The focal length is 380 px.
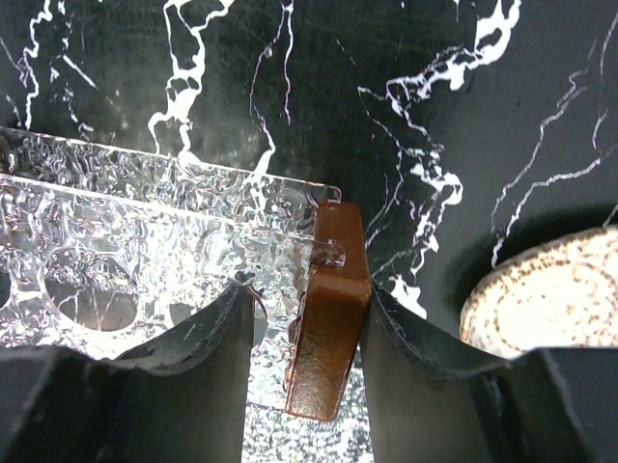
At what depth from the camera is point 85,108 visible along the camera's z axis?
18.2 centimetres

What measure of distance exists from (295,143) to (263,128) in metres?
0.017

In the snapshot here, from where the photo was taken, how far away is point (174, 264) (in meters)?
0.128

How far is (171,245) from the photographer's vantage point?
0.405 feet

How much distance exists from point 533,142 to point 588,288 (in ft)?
0.308

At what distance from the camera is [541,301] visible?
21.6cm

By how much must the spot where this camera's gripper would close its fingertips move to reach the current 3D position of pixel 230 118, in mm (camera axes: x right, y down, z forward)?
(-38, -76, 33)

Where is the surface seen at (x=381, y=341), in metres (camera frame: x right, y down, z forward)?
(0.015, 0.023, 0.082)

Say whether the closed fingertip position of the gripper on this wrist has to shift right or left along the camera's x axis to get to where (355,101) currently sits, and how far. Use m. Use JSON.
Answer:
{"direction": "right", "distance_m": 0.022}

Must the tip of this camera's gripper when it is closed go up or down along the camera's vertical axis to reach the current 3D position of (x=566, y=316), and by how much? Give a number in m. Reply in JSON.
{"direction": "down", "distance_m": 0.028}

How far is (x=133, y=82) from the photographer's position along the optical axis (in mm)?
176

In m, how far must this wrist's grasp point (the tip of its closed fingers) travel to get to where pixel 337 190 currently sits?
0.061

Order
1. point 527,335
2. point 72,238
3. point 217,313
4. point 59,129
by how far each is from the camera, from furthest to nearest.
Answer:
point 527,335 → point 59,129 → point 72,238 → point 217,313

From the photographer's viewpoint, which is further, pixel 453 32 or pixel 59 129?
pixel 59 129

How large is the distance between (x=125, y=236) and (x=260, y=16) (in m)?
0.110

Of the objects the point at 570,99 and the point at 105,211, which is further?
the point at 570,99

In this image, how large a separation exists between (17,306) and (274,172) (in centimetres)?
12.1

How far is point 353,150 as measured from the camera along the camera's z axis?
0.187 m

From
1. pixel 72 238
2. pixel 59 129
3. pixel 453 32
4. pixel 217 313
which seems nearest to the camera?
pixel 217 313

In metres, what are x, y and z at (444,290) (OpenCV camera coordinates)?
(0.077, 0.032, 0.221)

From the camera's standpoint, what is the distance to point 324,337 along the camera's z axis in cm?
11.8

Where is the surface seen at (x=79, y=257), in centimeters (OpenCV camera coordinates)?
(-8.1, 0.7, 13.0)

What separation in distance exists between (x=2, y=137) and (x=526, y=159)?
0.851ft

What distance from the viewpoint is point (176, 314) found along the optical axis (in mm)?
141

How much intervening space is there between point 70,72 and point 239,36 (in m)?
0.083

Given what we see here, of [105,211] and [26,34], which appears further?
[26,34]

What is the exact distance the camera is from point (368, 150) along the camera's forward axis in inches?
7.37
